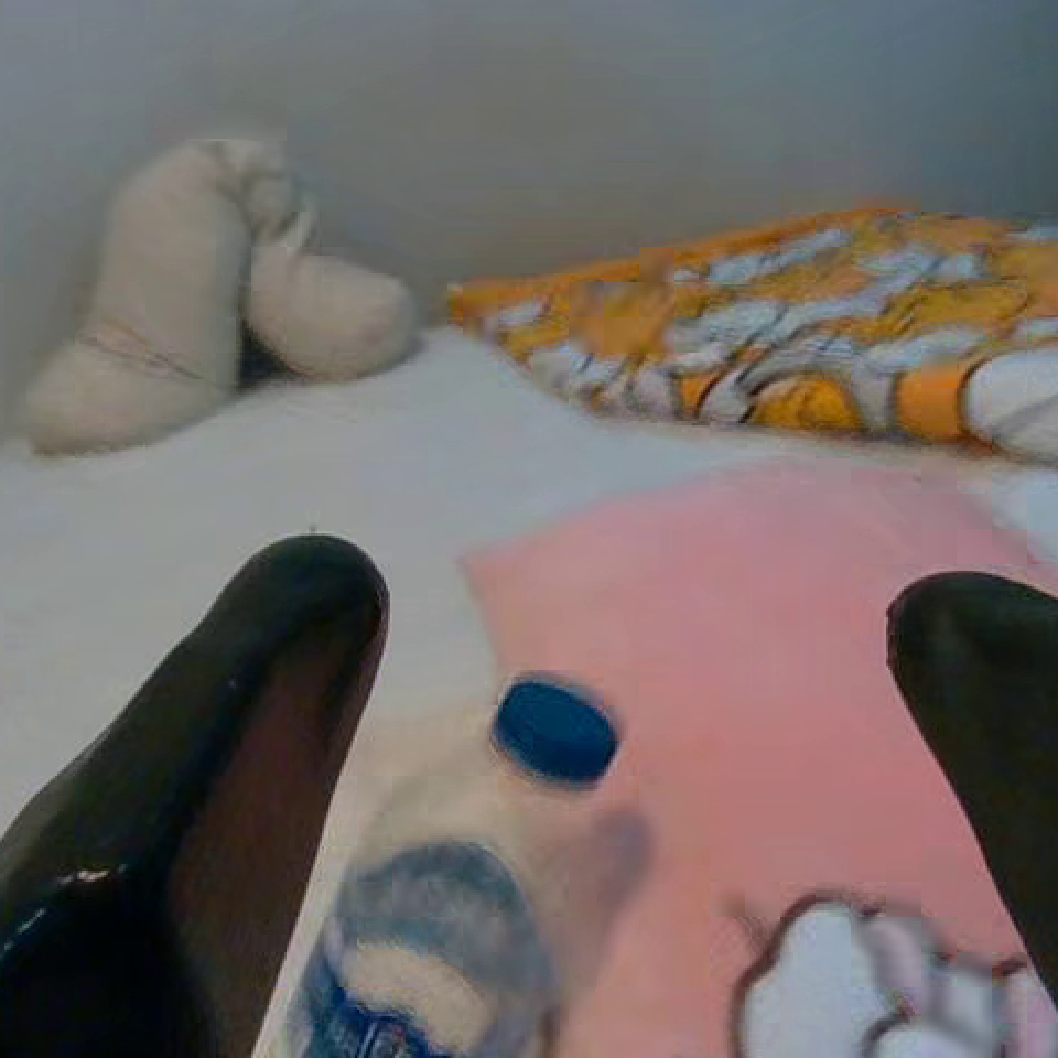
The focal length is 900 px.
Q: depth from camera for the blue cap
In mm, please. Reply in plain English.
A: That's 201 mm.
Q: How wide do my fingers need to spread to hold the blue cap? In mm, please. Reply in plain English.
A: That'd be about 28 mm.
Q: Depth of the bottle from the viewer? In mm, please. Reply in plain English.
A: About 225 mm from the camera.
